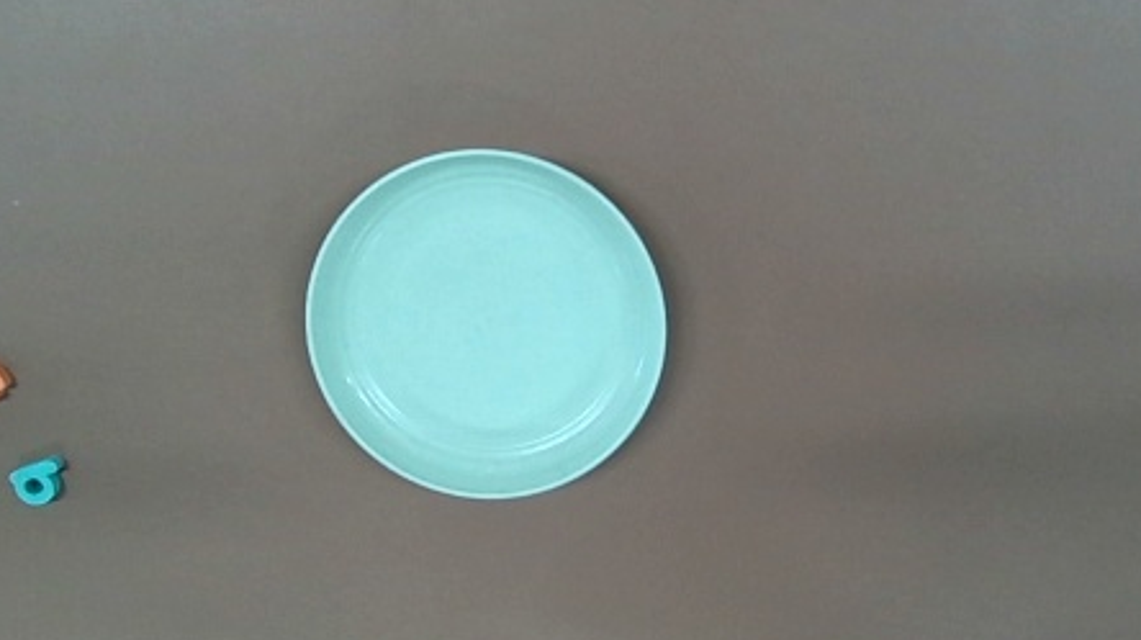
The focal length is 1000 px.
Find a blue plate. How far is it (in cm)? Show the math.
Location: (486, 320)
Endpoints: (309, 323), (664, 323)
Apparent span = 664 - 309 = 355 px
True span ~ 19.8 cm
Depth = focal length * true span / apparent span = 1000 * 19.8 / 355 = 55.8 cm
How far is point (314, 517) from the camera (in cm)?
61.0
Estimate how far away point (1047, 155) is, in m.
0.543
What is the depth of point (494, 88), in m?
0.539
